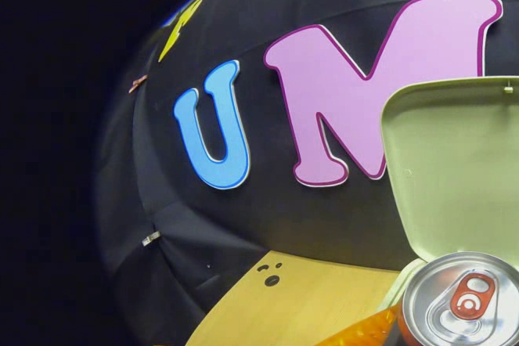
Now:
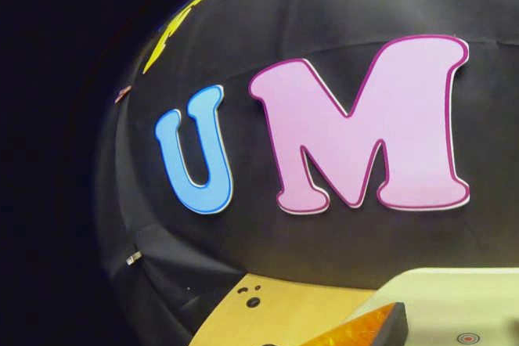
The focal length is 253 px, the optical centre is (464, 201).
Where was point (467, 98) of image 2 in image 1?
[503, 57]
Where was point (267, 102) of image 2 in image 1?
[282, 71]
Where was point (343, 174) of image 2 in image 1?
[362, 142]
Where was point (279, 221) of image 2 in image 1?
[297, 195]
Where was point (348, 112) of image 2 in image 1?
[367, 74]
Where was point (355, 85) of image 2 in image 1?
[375, 46]
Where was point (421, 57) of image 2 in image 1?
[448, 13]
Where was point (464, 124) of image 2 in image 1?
hidden
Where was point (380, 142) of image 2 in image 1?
hidden
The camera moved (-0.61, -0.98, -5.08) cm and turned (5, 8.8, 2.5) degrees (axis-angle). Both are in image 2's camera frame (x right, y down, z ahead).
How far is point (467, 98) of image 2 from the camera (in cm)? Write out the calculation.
Match in image 1: (503, 57)
Lens distortion: too large to triangulate
Depth: about 31.3 cm
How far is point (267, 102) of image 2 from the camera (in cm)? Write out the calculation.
Match in image 1: (282, 71)
Lens distortion: too large to triangulate
Depth: about 27.3 cm
